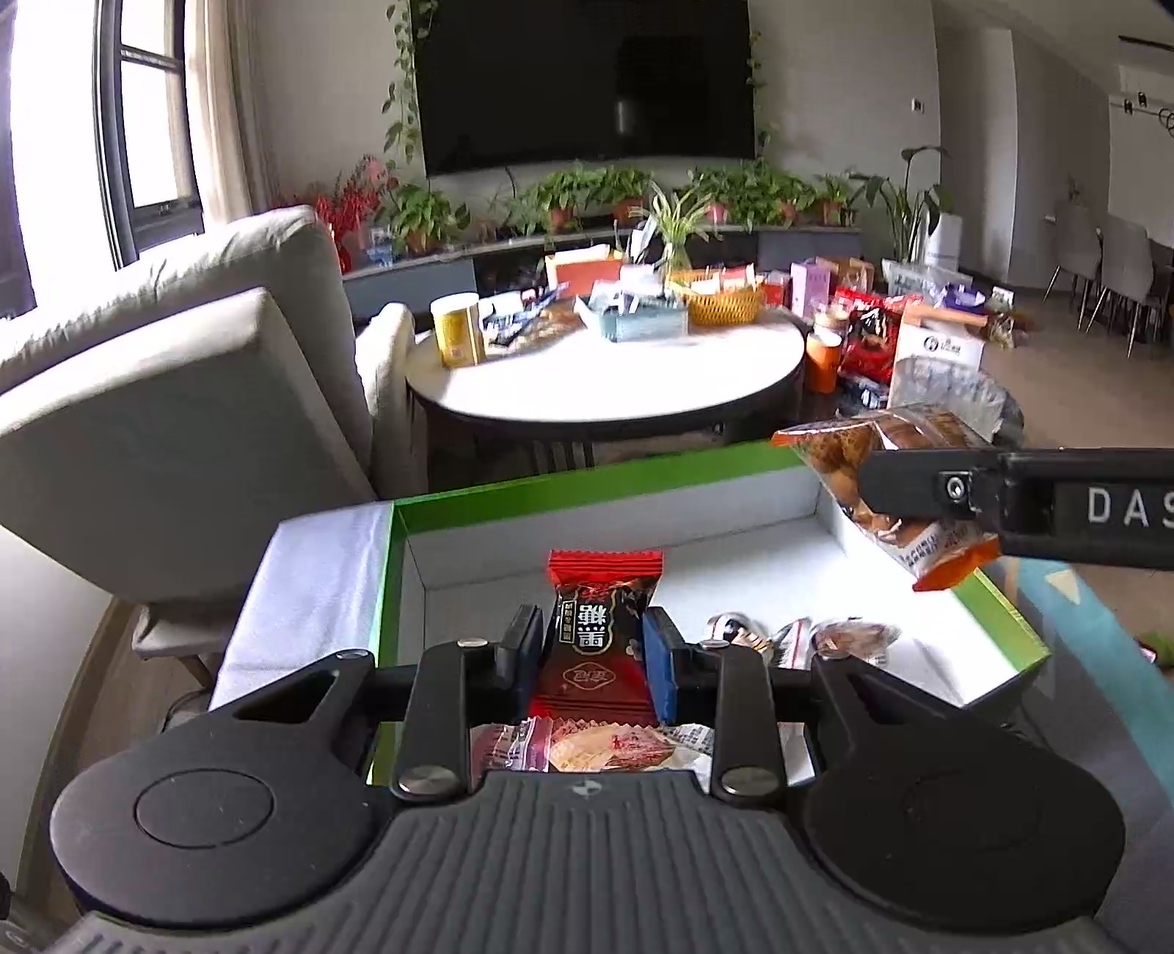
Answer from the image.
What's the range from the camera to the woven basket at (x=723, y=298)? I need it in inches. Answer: 38.8
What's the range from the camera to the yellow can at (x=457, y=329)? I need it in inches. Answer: 35.5
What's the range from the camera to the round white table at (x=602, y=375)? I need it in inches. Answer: 33.3
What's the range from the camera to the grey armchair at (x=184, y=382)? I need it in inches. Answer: 15.5
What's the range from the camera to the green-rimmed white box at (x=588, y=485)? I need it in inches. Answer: 12.3
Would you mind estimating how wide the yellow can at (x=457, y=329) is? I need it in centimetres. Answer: 8.1
